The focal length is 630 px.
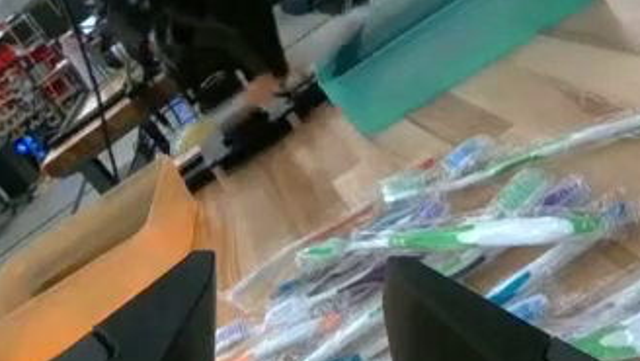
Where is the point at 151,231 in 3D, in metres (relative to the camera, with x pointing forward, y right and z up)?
(0.582, -0.160, -0.048)

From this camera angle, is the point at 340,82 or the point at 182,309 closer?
the point at 182,309

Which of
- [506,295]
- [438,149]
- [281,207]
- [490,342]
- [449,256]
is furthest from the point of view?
[281,207]

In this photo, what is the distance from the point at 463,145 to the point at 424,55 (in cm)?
12.1

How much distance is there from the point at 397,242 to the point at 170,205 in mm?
311

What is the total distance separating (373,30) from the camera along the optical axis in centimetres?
75.8

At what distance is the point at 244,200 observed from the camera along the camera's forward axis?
0.619m

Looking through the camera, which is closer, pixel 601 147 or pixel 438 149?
pixel 601 147

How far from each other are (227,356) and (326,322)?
7.9 cm

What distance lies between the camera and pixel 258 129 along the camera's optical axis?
0.739 m

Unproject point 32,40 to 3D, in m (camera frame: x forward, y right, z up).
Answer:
(3.816, -1.823, 0.889)

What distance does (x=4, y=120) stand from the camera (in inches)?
152.17

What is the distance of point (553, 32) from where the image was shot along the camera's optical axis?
0.538 meters

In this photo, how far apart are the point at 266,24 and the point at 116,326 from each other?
1.466 ft

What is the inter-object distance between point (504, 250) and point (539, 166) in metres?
0.073

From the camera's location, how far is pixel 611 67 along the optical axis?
44.6 cm

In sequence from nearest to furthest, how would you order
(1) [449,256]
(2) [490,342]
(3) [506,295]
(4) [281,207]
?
1. (2) [490,342]
2. (3) [506,295]
3. (1) [449,256]
4. (4) [281,207]

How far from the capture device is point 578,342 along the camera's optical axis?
0.282 m

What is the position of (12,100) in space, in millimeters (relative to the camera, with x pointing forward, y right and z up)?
(3859, -1974, 514)

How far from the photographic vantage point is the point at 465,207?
412 mm

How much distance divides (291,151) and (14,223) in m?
3.857

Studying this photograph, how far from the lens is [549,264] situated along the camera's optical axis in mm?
328
